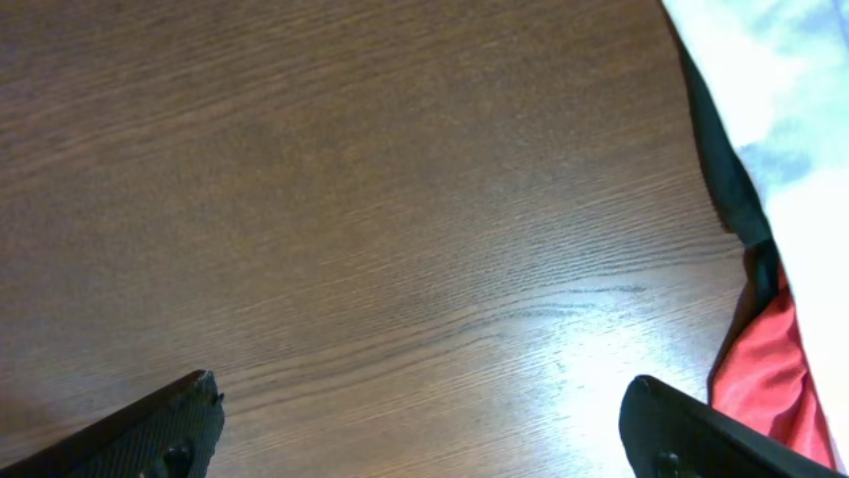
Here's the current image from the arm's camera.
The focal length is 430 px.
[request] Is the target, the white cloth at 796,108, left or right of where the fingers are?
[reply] Right
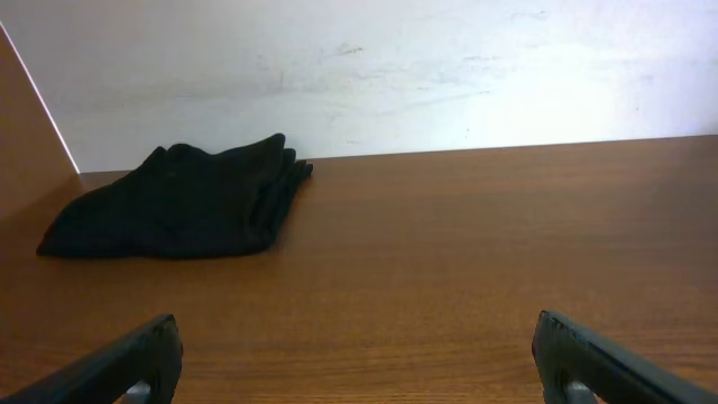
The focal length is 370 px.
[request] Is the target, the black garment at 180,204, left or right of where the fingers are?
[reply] Left
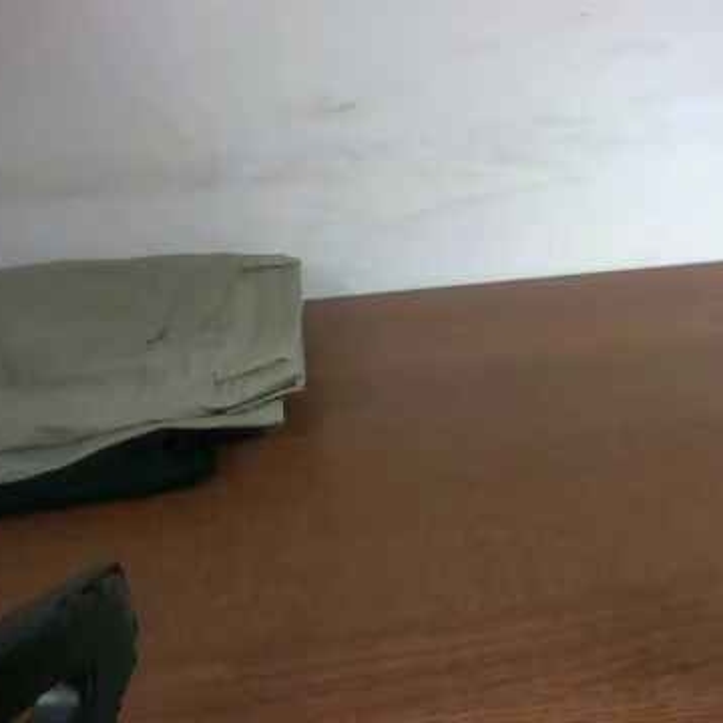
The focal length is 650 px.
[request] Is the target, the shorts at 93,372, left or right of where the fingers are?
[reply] Left
